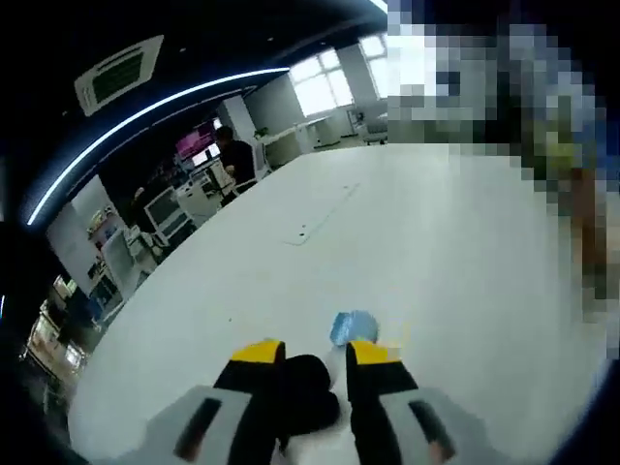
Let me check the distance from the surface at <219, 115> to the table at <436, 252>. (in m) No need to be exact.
6.72 m.
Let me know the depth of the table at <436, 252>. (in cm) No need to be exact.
30 cm.
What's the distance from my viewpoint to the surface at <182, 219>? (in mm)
2082 mm.
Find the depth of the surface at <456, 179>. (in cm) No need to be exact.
44 cm.
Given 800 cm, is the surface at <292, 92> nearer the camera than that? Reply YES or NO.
YES.
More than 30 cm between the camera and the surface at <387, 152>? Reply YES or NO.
YES.
